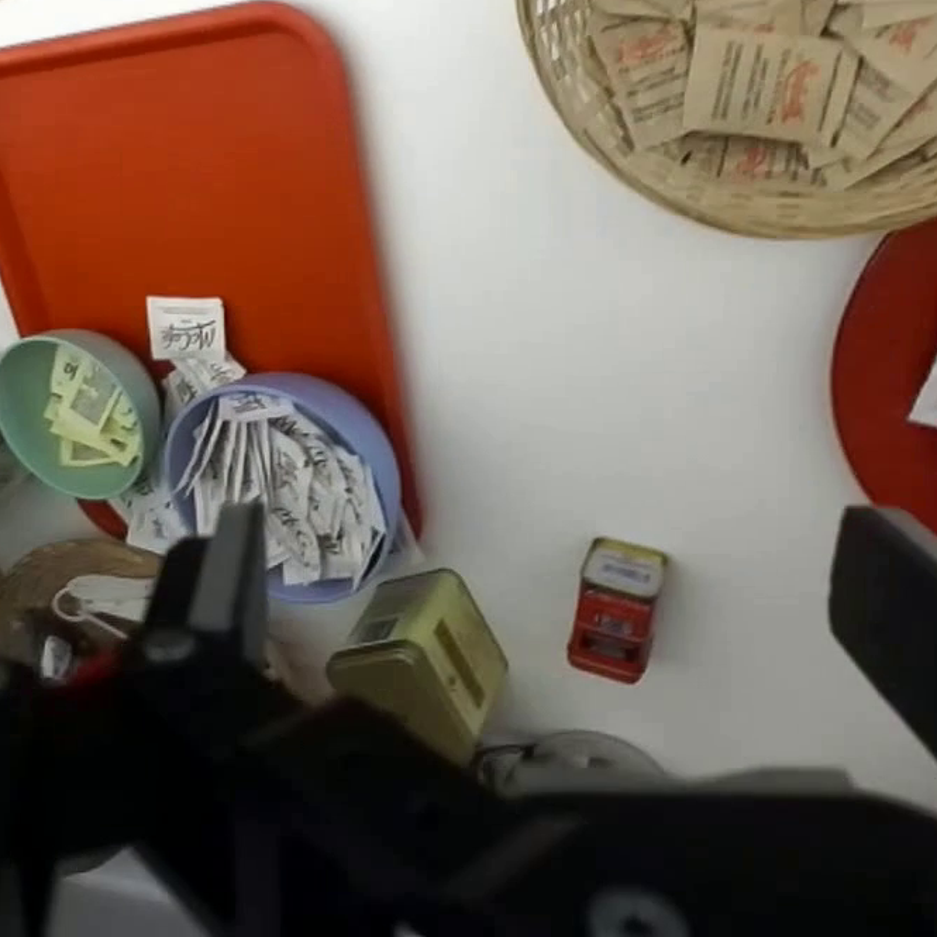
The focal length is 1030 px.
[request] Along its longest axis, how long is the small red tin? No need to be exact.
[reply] Approximately 8 cm.
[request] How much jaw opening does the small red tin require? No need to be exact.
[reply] About 4 cm.
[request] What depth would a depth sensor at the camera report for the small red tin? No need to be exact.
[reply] The depth is 58 cm.
